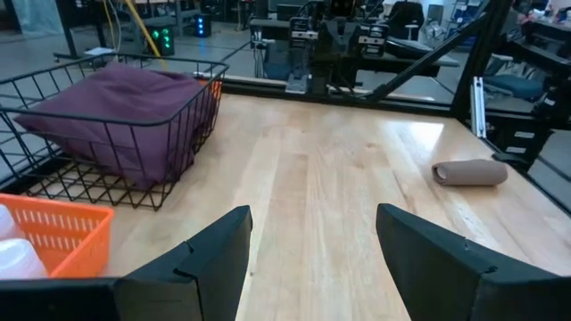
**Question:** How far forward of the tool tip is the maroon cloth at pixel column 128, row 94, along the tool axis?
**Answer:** 33.3 cm

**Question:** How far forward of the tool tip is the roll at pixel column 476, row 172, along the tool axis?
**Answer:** 31.1 cm

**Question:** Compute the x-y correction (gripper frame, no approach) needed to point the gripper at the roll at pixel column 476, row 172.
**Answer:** 27.7 cm right, 10.7 cm down

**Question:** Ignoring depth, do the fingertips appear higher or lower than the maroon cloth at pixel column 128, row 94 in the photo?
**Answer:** Lower

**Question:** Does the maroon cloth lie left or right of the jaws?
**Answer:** Left

